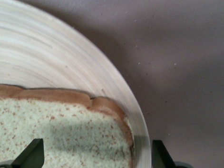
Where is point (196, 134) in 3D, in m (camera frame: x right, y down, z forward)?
(0.091, 0.054, 0.199)

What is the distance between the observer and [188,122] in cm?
19.5

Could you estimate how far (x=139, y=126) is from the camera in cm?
15.8

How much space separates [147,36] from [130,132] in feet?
0.287

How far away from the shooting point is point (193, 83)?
7.13 inches

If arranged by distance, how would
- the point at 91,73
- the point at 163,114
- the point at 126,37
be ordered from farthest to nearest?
the point at 163,114, the point at 126,37, the point at 91,73

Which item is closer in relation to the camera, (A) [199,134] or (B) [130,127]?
(B) [130,127]

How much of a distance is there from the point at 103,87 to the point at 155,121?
78mm

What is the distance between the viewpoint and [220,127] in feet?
0.641

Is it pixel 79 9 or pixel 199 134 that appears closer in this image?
pixel 79 9

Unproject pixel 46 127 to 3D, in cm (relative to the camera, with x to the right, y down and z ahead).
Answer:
(-5.6, 3.7, 15.9)

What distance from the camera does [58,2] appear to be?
0.162m

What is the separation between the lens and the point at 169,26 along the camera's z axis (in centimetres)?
16.5

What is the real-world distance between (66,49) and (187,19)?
10.9 centimetres

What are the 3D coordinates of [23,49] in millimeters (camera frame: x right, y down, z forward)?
(-74, -28, 150)

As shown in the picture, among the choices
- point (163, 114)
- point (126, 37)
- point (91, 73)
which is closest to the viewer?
point (91, 73)

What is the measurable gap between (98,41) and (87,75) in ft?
0.130

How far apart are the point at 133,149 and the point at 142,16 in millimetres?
118

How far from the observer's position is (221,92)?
18.3 centimetres

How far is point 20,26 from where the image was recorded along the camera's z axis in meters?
0.138

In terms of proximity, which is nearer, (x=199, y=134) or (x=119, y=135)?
(x=119, y=135)

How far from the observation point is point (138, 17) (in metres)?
0.164

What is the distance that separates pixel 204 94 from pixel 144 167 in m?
0.092
